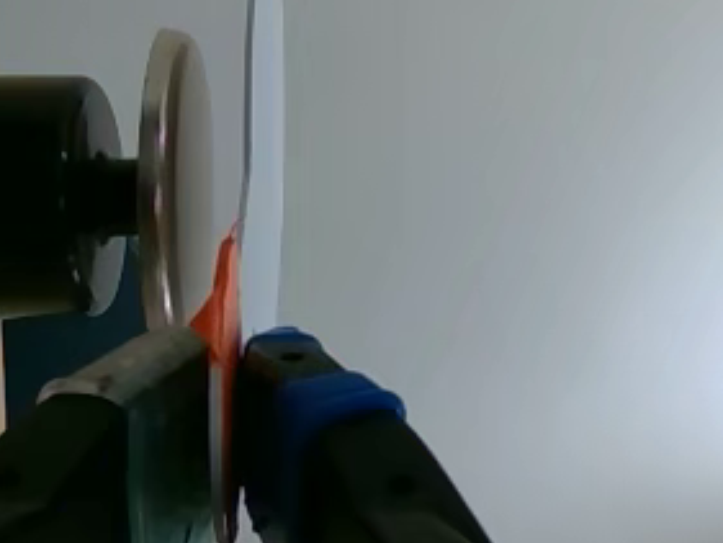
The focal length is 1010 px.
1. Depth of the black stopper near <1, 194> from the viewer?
approx. 14.0 cm
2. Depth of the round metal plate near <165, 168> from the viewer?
approx. 14.2 cm
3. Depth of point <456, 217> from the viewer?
approx. 144.9 cm
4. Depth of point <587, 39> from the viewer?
approx. 119.1 cm
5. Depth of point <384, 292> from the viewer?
approx. 159.1 cm
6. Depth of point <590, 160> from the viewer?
approx. 136.0 cm
